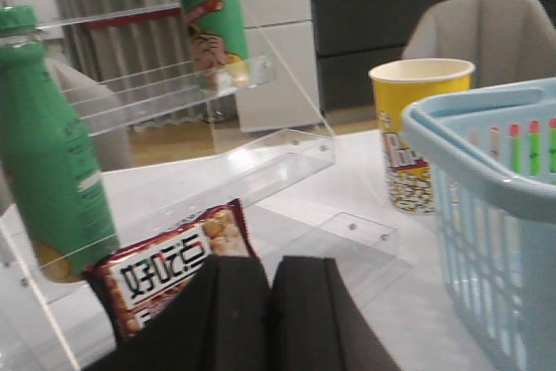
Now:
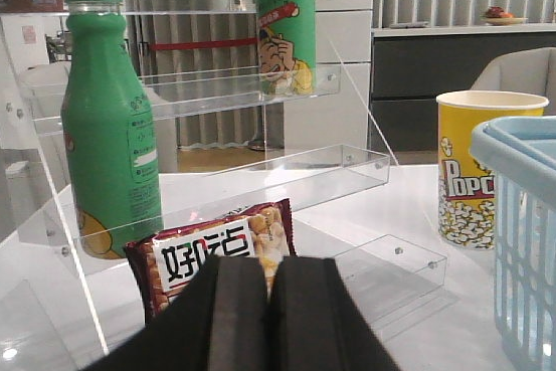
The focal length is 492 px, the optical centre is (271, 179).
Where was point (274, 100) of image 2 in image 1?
[215, 95]
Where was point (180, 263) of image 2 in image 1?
[140, 280]
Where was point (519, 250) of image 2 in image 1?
[456, 226]
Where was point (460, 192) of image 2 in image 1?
[403, 162]
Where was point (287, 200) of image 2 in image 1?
[237, 200]
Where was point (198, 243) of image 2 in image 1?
[156, 258]
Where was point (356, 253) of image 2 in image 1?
[315, 233]
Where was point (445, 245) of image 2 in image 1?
[396, 214]
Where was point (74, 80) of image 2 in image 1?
[2, 115]
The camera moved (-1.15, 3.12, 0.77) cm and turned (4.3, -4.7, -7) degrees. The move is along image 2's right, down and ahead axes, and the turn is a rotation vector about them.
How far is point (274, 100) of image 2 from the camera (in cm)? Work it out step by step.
Match in image 1: (215, 95)
Lens distortion: small
Corrected for the turn = (215, 95) rotated by (-4.3, 4.7, 7) degrees = (264, 129)
Parallax in y = 129 - 100 = 29 px
Pixels from centre = 129 - 179 = -50 px
Depth = (focal length * move down - pixels from centre * move ahead) / parallax = (492 * 3.12 - (-50) * 0.77) / 29 = (1535.04 - (-38.5)) / 29 = 1573.54 / 29 = 54.3 cm
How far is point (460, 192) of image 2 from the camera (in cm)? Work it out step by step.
Match in image 1: (403, 162)
Lens distortion: small
Corrected for the turn = (403, 162) rotated by (-4.3, 4.7, 7) degrees = (446, 218)
Parallax in y = 218 - 192 = 26 px
Pixels from centre = 218 - 179 = 39 px
Depth = (focal length * move down - pixels from centre * move ahead) / parallax = (492 * 3.12 - 39 * 0.77) / 26 = (1535.04 - 30.03) / 26 = 1505.01 / 26 = 57.9 cm
